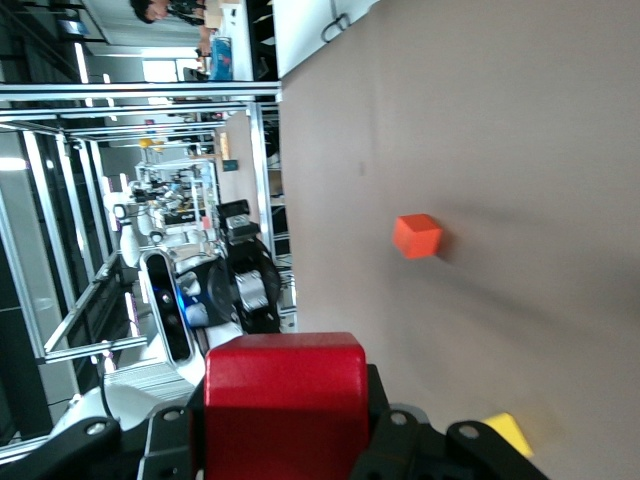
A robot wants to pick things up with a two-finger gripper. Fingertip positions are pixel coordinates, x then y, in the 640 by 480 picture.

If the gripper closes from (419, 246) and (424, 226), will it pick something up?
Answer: No

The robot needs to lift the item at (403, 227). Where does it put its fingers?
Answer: [[412, 211], [428, 257]]

